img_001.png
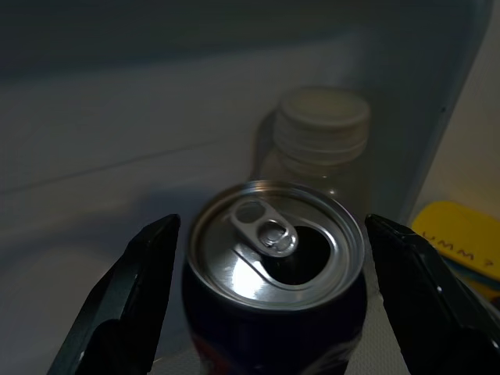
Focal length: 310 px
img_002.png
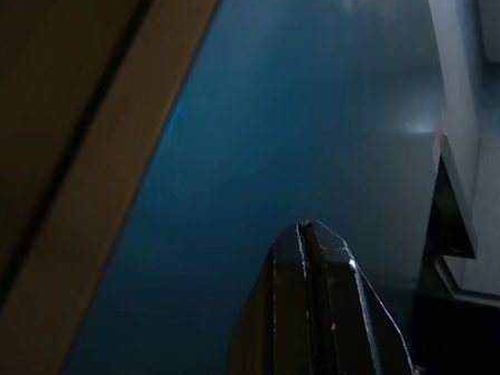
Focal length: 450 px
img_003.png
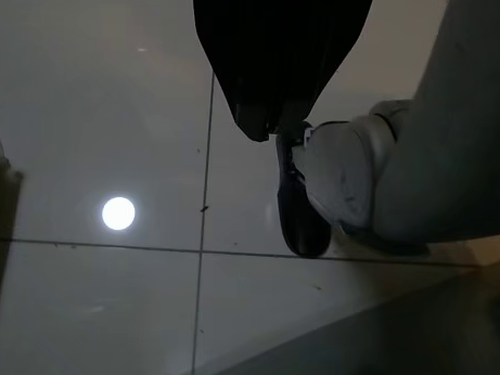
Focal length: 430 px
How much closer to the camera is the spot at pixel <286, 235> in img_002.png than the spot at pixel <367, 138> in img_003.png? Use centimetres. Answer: 14.1 cm
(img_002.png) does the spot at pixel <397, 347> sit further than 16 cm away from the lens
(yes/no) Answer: No
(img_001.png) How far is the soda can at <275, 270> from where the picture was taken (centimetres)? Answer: 7.8 cm
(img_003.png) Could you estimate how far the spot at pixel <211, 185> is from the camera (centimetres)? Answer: 61.1 cm
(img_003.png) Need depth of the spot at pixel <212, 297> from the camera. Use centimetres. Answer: 57.8 cm
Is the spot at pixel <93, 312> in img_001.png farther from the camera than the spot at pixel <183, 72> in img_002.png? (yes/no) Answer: No
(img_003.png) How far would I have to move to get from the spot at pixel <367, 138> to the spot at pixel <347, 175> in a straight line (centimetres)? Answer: 2.8 cm
